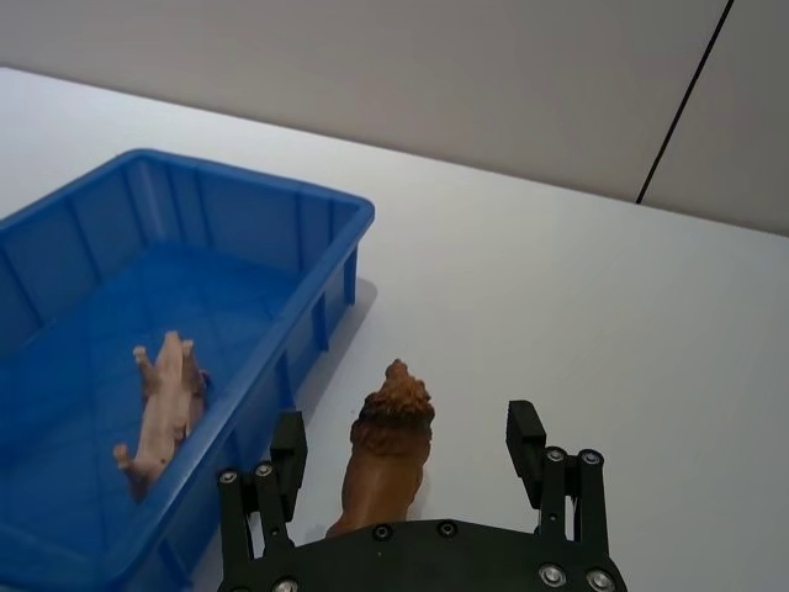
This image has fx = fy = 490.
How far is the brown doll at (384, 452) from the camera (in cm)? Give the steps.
Real size ≈ 3.0 cm
Edge pixels: (352, 445), (423, 462)
Size in pixels = sqrt((423 - 352)^2 + (462 - 445)^2) = 73 px
Distance from the camera = focal length * real size / size in pixels = 490 * 3.0 / 73 = 20.1 cm
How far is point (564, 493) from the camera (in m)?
0.14
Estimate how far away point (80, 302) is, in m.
0.31
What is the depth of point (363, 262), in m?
0.38
